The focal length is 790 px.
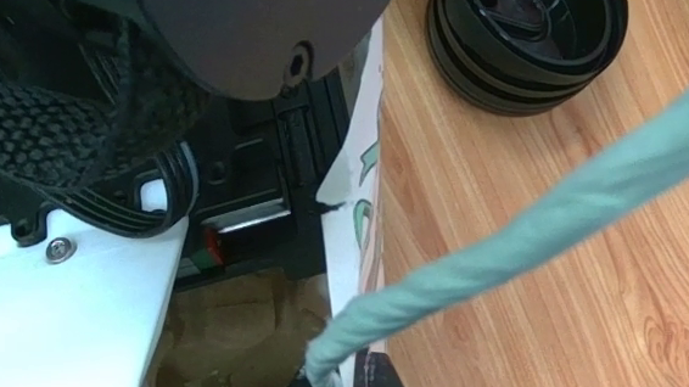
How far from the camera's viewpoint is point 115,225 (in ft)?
0.481

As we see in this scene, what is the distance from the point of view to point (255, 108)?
173 mm

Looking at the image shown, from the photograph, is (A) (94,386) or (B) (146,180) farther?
(B) (146,180)

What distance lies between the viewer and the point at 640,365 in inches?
15.77

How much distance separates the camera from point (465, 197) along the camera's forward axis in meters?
0.404

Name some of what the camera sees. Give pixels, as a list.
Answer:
- mint cord handle [672, 138]

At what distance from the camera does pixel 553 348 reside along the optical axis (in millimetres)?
395

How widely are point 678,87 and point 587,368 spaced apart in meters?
0.162

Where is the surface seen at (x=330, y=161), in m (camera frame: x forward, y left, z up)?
(0.169, 0.003, 0.006)

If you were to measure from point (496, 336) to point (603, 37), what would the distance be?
0.151m

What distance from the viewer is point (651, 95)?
431mm

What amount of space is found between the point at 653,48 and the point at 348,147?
0.323 meters

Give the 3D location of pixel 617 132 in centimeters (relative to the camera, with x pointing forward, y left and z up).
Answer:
(42.3, -14.5, 3.2)

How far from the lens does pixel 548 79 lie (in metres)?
0.343

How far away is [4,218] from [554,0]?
29.3cm

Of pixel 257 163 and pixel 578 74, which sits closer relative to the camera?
pixel 257 163

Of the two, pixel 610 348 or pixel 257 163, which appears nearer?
pixel 257 163

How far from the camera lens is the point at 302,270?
169 millimetres
